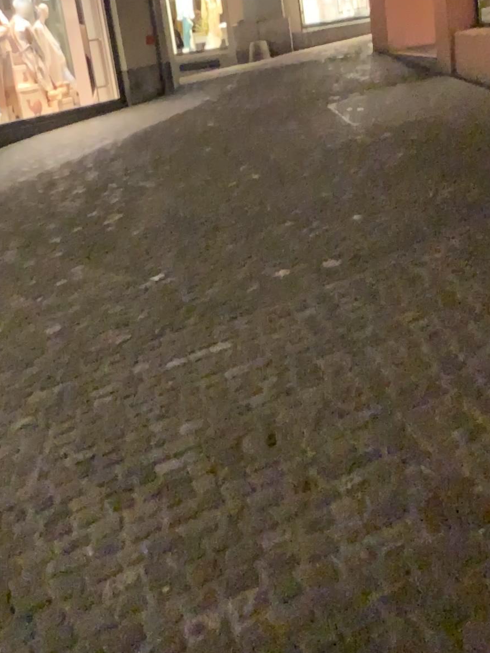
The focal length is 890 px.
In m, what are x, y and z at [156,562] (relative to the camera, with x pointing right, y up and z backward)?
(-0.24, -0.64, -2.48)

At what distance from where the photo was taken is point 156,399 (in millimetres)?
3531

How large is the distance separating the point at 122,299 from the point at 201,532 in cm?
244

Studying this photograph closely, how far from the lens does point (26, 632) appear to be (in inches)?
90.8

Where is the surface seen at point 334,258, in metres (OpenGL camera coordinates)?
(0.46, 0.35, -4.57)

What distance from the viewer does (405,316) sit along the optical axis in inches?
146

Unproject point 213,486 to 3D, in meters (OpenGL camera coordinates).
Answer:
(-0.10, -0.49, -2.79)

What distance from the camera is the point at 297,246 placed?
16.1 feet

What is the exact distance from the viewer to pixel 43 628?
231 centimetres

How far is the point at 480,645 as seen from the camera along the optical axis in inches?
76.7

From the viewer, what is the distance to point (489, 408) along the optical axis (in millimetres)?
2874

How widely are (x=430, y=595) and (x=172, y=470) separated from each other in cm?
107

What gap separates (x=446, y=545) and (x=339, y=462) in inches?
21.6

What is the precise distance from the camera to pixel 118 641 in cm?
219

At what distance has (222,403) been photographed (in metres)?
3.36
